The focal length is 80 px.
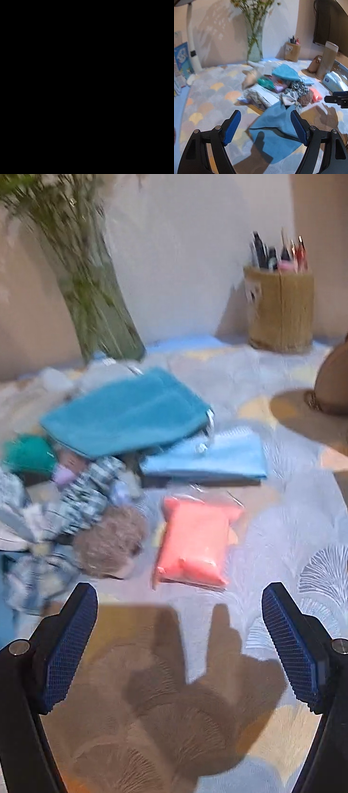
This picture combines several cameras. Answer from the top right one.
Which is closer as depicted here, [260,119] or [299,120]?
[299,120]

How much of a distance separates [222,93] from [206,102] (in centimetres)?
6.4

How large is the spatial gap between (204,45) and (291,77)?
464 millimetres

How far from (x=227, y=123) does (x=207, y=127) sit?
0.467 ft

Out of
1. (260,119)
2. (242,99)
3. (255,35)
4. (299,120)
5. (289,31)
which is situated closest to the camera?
(299,120)

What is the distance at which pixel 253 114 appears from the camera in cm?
20.2

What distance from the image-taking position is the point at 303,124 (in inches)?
2.86

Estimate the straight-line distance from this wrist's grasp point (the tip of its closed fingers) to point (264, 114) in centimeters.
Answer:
3.5

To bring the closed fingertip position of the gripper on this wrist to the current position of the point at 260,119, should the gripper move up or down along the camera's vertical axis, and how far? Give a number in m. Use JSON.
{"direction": "down", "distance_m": 0.027}

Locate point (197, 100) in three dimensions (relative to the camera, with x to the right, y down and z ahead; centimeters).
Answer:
(-22.2, 4.6, 21.9)

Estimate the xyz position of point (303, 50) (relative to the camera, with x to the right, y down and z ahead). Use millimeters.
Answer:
(325, -285, 531)

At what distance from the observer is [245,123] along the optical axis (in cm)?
18.1

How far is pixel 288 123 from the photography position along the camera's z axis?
156mm

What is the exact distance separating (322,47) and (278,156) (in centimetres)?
85.3

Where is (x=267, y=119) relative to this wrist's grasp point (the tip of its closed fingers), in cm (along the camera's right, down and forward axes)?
(0.7, 2.6, 2.4)

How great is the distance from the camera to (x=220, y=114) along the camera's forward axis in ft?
0.639

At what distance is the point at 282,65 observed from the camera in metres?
0.307

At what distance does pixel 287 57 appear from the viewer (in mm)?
469

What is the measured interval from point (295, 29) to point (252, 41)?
1.013ft

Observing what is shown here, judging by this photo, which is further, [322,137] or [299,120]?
[299,120]

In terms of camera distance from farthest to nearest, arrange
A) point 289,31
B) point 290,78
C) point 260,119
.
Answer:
point 289,31, point 290,78, point 260,119

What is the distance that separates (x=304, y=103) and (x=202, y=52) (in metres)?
0.536

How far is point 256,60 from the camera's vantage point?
424 mm

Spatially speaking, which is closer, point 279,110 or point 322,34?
point 279,110

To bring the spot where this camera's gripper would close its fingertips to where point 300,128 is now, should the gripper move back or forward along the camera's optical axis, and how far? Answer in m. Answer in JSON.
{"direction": "back", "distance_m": 0.058}

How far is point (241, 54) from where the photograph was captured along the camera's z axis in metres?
0.440

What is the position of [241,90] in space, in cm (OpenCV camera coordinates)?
(-6.5, 1.1, 26.8)
